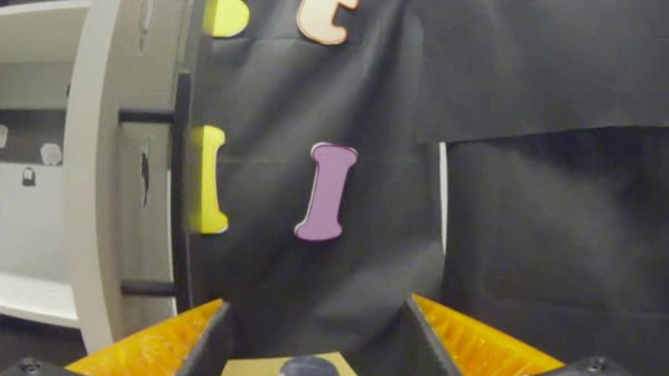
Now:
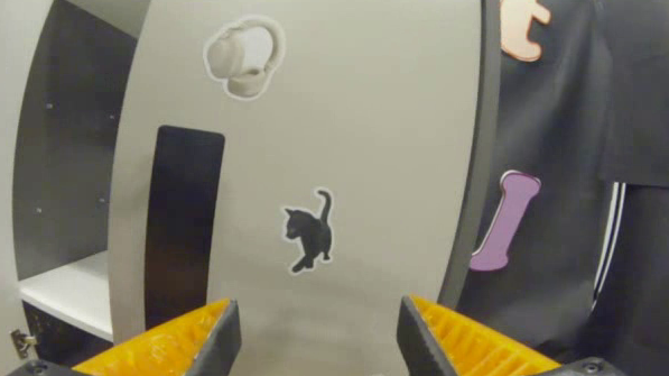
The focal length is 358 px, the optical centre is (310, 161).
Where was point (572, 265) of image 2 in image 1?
[411, 227]
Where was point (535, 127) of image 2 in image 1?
[343, 102]
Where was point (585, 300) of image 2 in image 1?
[435, 259]
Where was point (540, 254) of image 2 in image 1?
[375, 219]
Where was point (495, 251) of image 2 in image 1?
[324, 221]
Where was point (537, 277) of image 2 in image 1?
[377, 242]
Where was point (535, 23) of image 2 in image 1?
[341, 8]
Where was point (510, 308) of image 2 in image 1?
[357, 274]
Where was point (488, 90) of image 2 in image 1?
[187, 60]
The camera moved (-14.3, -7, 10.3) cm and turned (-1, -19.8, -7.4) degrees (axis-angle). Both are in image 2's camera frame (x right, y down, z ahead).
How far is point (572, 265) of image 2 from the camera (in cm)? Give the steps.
Same point in image 1: (411, 227)
Lens distortion: too large to triangulate
Estimated depth: about 78.9 cm
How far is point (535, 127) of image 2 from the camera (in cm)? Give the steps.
Same point in image 1: (343, 102)
Lens distortion: too large to triangulate
Estimated depth: about 80.0 cm
